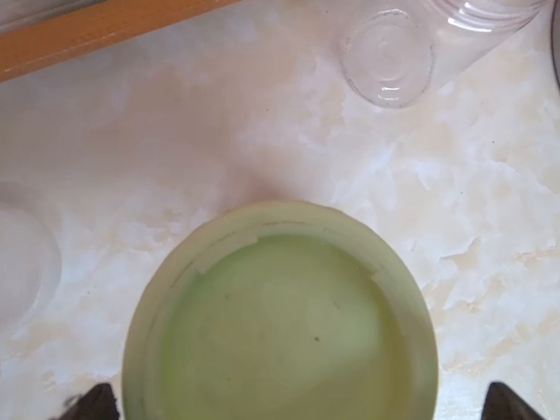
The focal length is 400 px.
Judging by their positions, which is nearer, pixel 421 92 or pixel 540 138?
pixel 421 92

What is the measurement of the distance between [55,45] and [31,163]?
64 millimetres

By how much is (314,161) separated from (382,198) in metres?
0.047

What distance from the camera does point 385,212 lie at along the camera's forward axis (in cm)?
24.3

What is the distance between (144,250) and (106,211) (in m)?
0.030

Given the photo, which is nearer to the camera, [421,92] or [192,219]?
[421,92]

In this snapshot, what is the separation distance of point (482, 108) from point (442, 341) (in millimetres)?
139

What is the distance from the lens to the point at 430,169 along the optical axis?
0.245 m

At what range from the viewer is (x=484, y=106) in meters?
0.248

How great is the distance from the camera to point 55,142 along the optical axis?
9.21 inches

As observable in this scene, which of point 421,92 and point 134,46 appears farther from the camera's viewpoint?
point 134,46

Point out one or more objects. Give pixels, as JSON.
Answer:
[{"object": "pale green lid", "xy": [281, 368]}]

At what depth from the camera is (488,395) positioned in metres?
0.095

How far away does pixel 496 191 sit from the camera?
247mm

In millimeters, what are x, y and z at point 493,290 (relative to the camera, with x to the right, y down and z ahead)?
(133, 46, 246)

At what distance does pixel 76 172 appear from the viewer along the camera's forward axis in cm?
23.4

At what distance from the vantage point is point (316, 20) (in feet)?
0.800

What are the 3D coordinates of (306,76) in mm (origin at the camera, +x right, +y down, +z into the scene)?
(17, -78, 243)
